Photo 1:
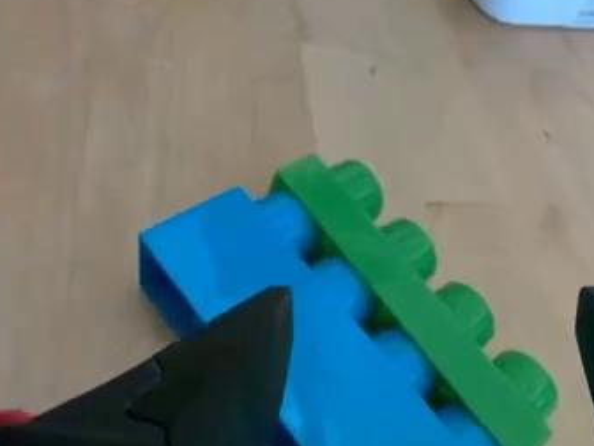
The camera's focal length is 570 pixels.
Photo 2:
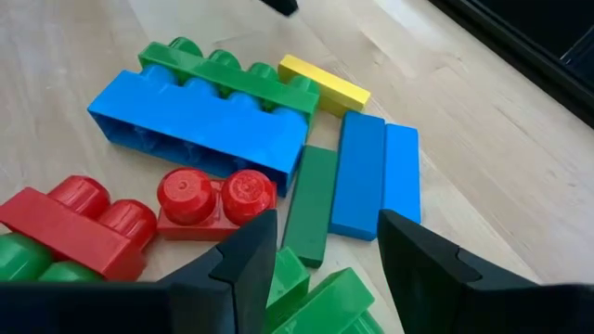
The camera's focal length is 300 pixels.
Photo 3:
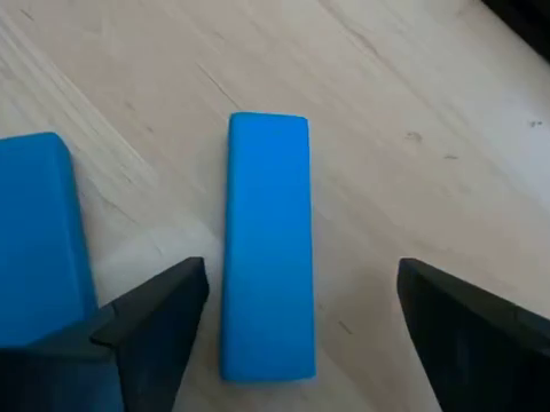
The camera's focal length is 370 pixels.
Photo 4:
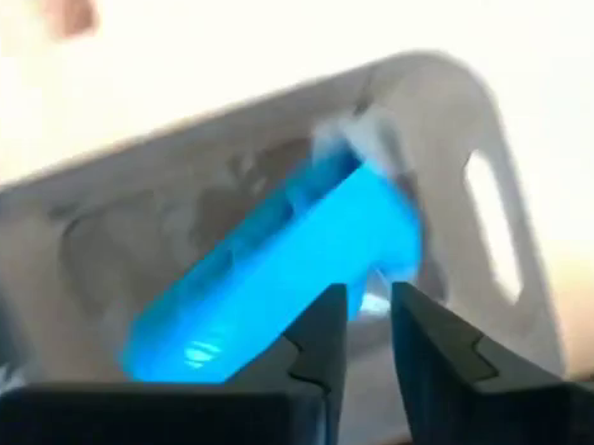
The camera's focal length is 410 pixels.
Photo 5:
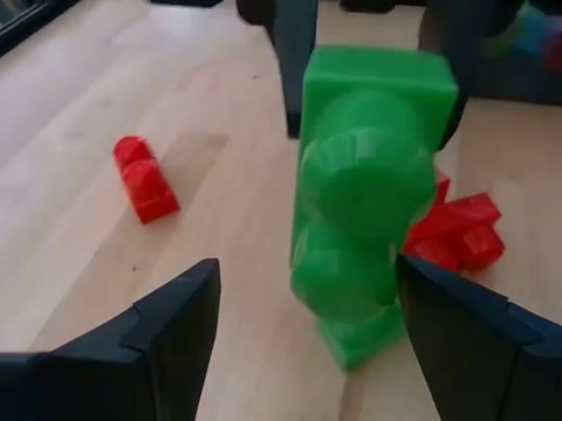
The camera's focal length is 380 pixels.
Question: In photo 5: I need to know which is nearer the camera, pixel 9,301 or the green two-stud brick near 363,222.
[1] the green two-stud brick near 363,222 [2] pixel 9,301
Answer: 1

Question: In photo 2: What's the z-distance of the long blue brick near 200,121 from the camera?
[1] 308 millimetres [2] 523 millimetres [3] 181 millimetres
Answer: 3

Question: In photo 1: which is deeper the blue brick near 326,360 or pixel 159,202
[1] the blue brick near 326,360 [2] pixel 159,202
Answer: 2

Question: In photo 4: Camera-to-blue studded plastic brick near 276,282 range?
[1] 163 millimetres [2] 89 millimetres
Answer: 1

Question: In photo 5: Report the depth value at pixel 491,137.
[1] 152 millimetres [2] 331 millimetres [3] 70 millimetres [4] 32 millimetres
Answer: 2

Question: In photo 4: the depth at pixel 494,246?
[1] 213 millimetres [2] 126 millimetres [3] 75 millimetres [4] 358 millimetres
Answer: 1

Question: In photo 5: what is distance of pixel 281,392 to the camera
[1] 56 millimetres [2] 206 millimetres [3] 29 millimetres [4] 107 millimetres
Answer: 2

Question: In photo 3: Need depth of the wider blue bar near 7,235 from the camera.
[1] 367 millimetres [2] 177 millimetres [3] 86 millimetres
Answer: 3

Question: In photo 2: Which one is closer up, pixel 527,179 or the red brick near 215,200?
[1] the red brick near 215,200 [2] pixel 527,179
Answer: 1

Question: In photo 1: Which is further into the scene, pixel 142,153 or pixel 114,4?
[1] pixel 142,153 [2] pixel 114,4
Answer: 2

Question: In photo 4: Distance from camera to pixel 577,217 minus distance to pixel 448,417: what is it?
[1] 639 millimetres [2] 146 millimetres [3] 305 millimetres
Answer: 2

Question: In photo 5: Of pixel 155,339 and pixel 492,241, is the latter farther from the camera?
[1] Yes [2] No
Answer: 1

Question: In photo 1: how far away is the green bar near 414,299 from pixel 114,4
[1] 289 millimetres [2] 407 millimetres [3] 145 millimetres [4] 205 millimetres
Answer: 4

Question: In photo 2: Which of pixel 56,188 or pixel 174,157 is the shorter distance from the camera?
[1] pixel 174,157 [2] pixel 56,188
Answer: 2

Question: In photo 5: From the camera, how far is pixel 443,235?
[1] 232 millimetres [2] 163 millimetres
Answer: 1

